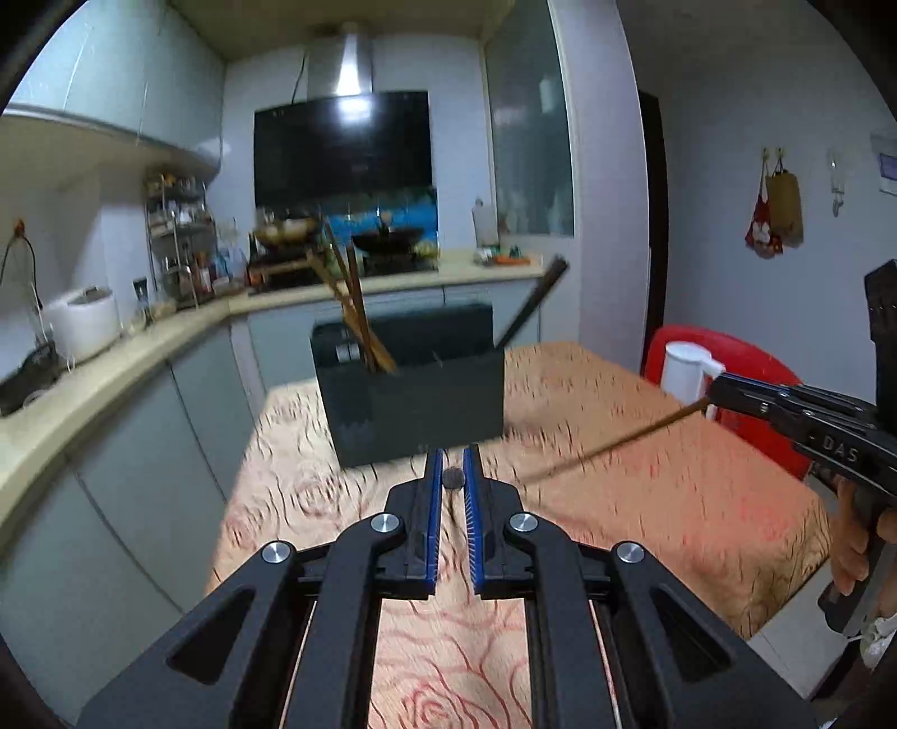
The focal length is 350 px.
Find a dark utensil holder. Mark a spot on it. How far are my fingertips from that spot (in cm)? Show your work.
Where the fingertips would meet: at (447, 462), depth ≈ 13.1 cm
Dark utensil holder: at (443, 398), depth ≈ 38.8 cm
Forward = object depth - fingertip depth = 38.8 - 13.1 = 25.7 cm
Right of the fingertips ≈ -0.4 cm
Down from the fingertips ≈ -0.6 cm
Total distance = √(forward² + right² + down²) = √(25.7² + (-0.4)² + (-0.6)²) = 25.7 cm
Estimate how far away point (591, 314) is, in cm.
107.5
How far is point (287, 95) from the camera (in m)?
1.179
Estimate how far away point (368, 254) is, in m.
1.345
